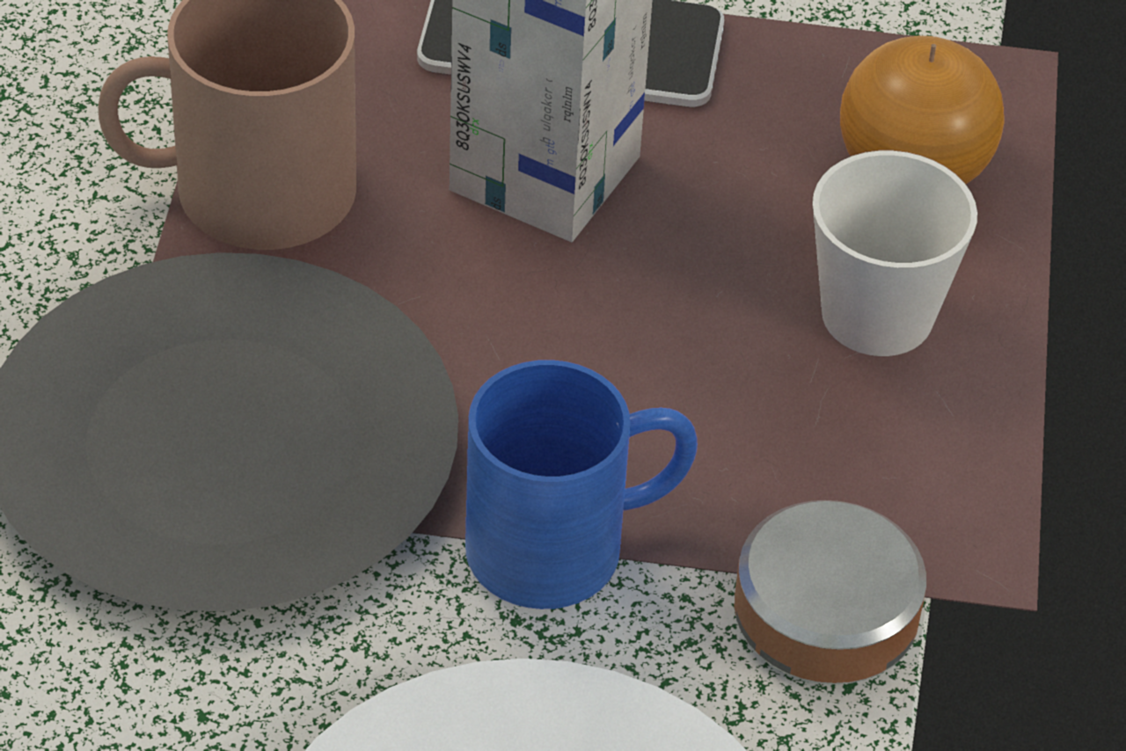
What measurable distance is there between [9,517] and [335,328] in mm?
192

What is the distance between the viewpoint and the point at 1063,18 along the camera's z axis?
10.340 feet

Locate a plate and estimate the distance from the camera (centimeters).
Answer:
(223, 432), 151.8 centimeters

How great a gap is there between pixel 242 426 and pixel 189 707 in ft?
0.530

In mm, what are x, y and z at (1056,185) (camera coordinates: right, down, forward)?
(464, -179, 2994)

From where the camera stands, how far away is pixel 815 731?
55.95 inches

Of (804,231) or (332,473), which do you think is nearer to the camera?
(332,473)

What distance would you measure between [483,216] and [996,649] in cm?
111.8

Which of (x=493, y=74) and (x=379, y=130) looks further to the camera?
(x=379, y=130)

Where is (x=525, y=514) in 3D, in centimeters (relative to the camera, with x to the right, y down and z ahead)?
(-1.7, 6.1, 141.1)

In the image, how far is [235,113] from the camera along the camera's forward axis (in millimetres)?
1536

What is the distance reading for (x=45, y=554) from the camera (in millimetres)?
1450

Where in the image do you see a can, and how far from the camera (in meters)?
(829, 592), 1.428 meters

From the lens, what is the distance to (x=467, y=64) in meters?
1.567

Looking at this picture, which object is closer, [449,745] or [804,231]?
[449,745]

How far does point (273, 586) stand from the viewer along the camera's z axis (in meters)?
1.445

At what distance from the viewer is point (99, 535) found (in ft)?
4.806

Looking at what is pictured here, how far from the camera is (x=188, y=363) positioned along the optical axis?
5.073 feet

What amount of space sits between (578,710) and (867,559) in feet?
0.492
